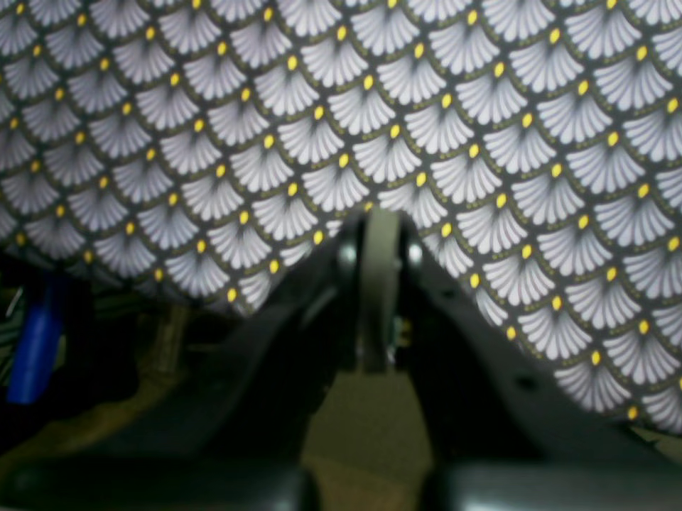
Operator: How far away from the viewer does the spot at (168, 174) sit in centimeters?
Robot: Judging by eye, the spot at (168, 174) is 20.6cm from the camera.
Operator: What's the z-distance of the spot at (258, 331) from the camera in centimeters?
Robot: The spot at (258, 331) is at a depth of 7.5cm.
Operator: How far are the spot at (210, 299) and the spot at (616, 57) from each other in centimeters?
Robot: distance from the spot at (210, 299) to the spot at (616, 57) is roughly 22.7cm
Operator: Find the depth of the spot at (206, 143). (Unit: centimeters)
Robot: In camera coordinates, the spot at (206, 143) has a depth of 20.2cm.
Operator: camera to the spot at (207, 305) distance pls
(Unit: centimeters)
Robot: The z-distance from the camera to the spot at (207, 305) is 20.3cm.
